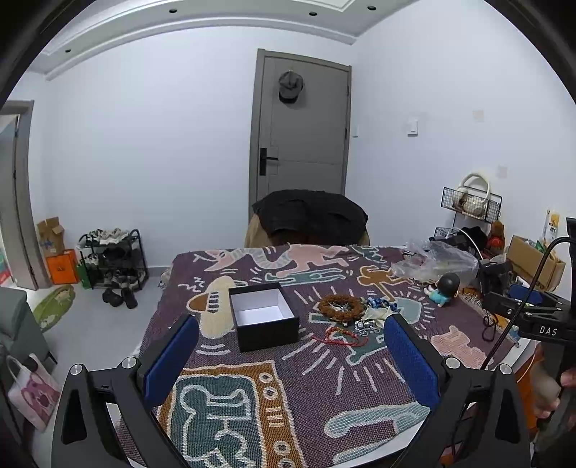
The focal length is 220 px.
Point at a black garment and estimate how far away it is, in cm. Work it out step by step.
Pixel: (323, 218)
Edge pixels: (254, 213), (366, 221)
Size in the image = sqrt((366 - 254)**2 + (221 - 213)**2) = 112 px
True size ~ 48.4 cm
Distance from the camera = focal length * true size / size in the image = 220 * 48.4 / 112 = 95.1 cm
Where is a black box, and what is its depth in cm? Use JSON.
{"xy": [256, 325], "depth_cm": 32.7}
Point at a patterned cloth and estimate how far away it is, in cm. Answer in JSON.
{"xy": [313, 403], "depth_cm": 25.4}
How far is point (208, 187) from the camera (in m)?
1.705
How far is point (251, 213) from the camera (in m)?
1.895
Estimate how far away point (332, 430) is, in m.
0.213
